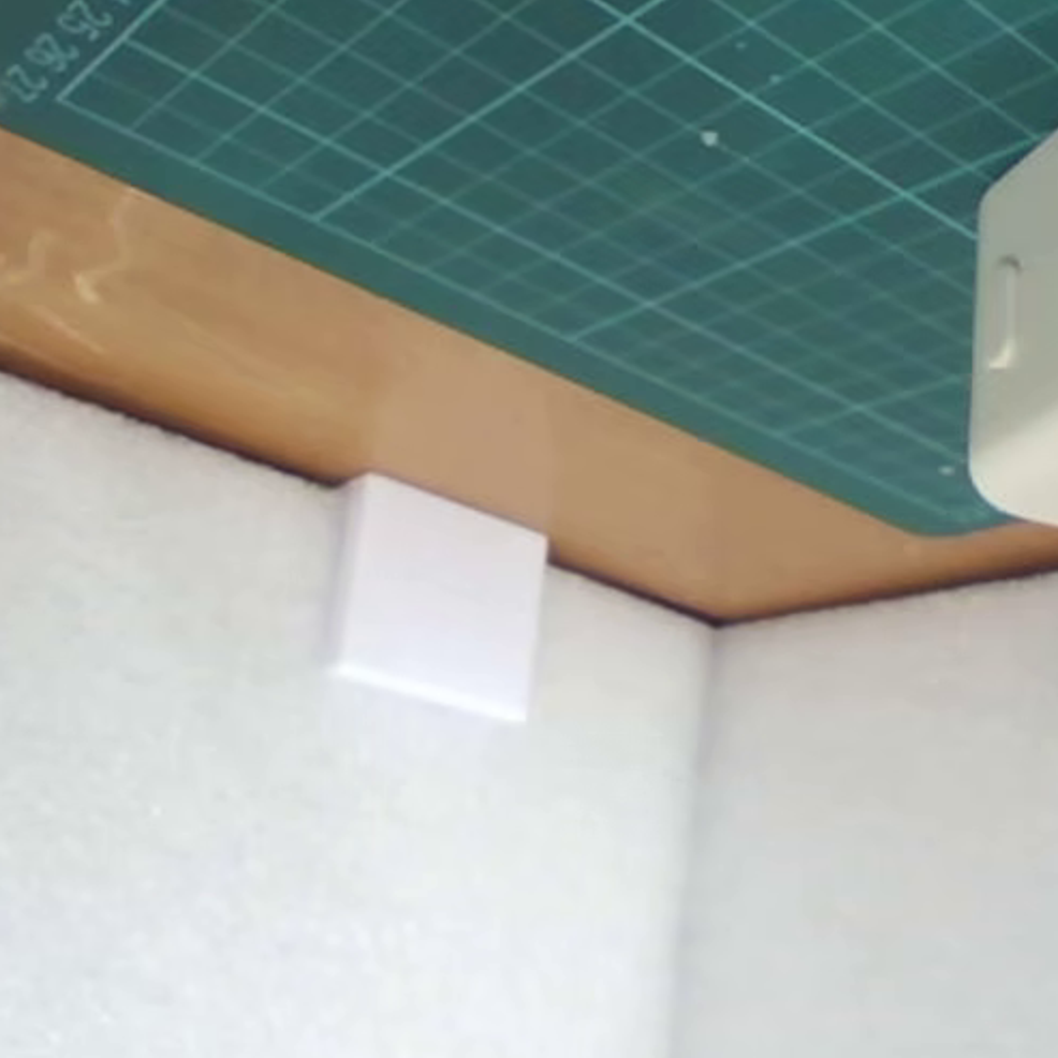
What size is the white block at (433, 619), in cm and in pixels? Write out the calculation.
True span ≈ 6.8 cm
Opposite edges: (424, 698), (449, 500)
Span in pixels = √((449 - 424)² + (698 - 500)²) = 200 px
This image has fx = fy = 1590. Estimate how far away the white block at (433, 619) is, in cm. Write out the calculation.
Depth = focal length × true span / span in pixels = 1590 × 6.8 / 200 = 54.1 cm
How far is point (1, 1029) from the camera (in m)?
0.434
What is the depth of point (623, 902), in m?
0.579
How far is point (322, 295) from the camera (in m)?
0.404
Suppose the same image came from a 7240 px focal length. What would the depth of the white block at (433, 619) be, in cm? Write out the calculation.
Depth = focal length × true span / span in pixels = 7240 × 6.8 / 200 = 246.2 cm
